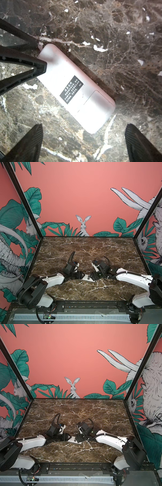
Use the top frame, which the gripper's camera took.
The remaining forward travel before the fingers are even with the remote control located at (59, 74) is 7.9cm.
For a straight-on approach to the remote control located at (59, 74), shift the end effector 3.2cm to the left and 0.6cm up.
